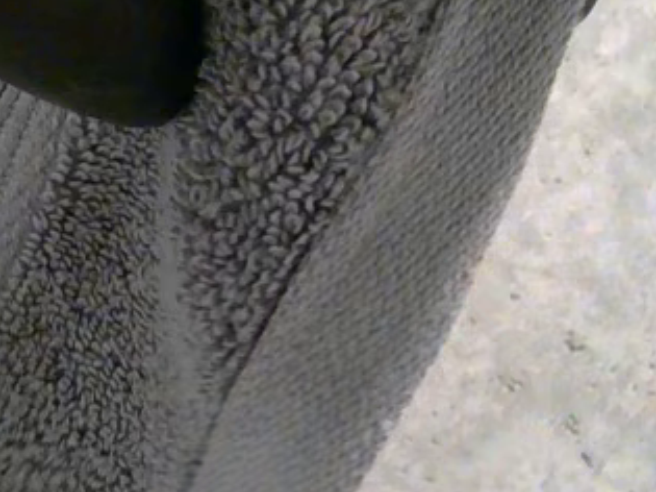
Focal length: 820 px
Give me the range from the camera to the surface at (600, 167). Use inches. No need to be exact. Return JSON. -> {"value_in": 26}
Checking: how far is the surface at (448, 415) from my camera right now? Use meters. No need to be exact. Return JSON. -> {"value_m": 0.60}
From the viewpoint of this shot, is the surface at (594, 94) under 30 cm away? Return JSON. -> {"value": false}
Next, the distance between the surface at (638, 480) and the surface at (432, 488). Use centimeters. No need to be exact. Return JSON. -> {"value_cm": 16}
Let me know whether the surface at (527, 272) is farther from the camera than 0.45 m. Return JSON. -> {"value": true}
